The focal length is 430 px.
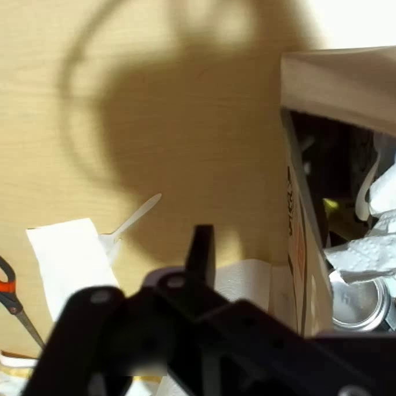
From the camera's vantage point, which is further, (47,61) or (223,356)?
(47,61)

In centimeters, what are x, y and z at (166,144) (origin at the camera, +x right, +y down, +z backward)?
(-3.9, -6.9, -55.8)

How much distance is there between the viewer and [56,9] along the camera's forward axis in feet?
1.692

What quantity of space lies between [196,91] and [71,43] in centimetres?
15.7

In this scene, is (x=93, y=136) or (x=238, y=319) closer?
(x=238, y=319)

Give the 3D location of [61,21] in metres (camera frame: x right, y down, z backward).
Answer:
(-0.155, -0.205, -0.520)

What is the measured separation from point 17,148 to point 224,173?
0.906 feet

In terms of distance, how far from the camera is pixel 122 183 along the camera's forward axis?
593mm

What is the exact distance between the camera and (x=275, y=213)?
1.869 feet

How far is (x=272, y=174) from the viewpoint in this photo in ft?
1.799

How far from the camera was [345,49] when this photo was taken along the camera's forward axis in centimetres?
46.8

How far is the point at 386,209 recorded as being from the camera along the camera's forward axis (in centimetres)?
29.8

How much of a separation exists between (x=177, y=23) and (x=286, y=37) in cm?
12.5

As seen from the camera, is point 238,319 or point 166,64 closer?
point 238,319

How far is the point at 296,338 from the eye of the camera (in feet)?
0.279

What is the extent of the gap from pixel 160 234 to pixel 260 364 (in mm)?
541

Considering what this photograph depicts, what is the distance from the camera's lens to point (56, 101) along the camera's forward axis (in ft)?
1.844
